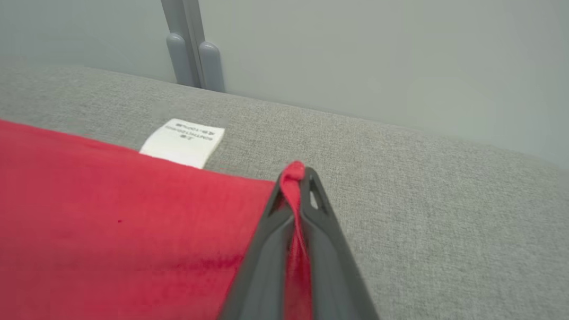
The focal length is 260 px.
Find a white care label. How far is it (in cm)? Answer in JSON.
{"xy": [183, 142], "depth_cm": 18.6}
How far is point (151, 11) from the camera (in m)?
0.48
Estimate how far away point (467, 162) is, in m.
0.21
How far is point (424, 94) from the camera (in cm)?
50.2
